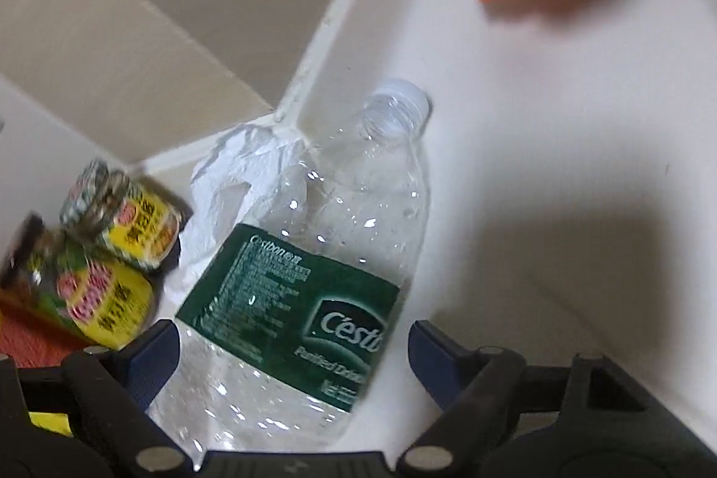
[request] Looking from the bottom of the picture upward, is the small jar located at [110, 211] seen later than the green label located at [308, 319]?
[reply] yes
[request] If the small jar located at [110, 211] is ranked as less distant from the camera than the green label located at [308, 319], is that ranking correct or wrong?
[reply] wrong
[request] Explaining to a person looking back at the camera: is the green label located at [308, 319] on their left or right relative to the small jar located at [110, 211]?
[reply] left
[request] Would pushing the green label located at [308, 319] to the left, as seen from the camera, move it toward the small jar located at [110, 211]?
[reply] yes
[request] In a depth image where larger numbers mean farther from the camera, which would have the smaller value, the green label located at [308, 319] or the small jar located at [110, 211]?
[reply] the green label
